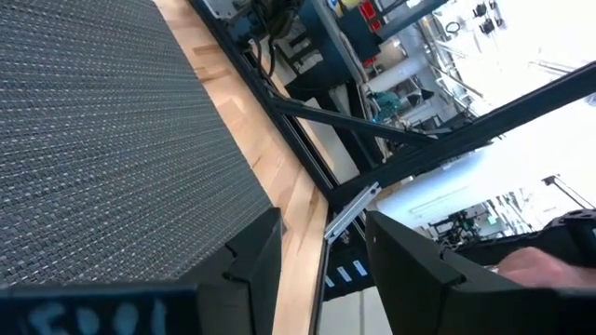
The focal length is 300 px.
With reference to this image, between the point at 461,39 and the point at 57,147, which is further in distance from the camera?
the point at 461,39

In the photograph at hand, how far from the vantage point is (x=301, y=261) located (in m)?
0.42

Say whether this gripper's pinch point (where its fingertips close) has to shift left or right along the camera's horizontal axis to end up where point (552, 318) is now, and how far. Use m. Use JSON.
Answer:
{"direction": "right", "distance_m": 0.022}

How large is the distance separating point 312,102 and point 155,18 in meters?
0.57

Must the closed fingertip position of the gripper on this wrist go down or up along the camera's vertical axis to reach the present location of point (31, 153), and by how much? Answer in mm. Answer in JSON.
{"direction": "up", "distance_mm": 30}

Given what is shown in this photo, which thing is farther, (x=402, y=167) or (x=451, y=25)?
(x=451, y=25)

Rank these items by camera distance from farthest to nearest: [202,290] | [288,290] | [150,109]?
1. [288,290]
2. [150,109]
3. [202,290]

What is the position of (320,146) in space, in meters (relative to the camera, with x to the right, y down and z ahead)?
(0.048, -0.056, 0.712)

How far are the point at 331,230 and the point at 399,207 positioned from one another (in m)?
3.15

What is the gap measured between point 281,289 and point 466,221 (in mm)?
4214

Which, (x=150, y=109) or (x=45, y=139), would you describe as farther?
(x=150, y=109)

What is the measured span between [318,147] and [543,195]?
383.5 centimetres

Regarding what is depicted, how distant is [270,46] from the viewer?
533 millimetres

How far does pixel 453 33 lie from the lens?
3.47m

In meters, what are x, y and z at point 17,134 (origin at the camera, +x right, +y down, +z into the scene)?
(-0.182, -0.023, 0.191)

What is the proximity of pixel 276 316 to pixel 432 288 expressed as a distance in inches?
11.64

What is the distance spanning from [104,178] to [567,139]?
141.79 inches

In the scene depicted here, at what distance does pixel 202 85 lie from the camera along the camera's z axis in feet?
1.35

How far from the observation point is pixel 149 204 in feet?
0.83

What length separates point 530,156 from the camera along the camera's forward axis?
9.413 feet

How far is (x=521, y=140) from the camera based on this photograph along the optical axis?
287.8 centimetres

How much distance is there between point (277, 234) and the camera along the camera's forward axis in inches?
3.45

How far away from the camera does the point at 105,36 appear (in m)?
0.29

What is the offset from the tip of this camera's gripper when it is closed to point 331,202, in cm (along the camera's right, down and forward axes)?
(5.1, 4.5, 49.9)

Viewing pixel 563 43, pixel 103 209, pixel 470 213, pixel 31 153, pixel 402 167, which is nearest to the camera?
pixel 31 153

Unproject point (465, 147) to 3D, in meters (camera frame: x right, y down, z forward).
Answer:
(0.282, -0.039, 0.515)

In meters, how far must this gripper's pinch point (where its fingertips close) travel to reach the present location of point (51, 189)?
0.19
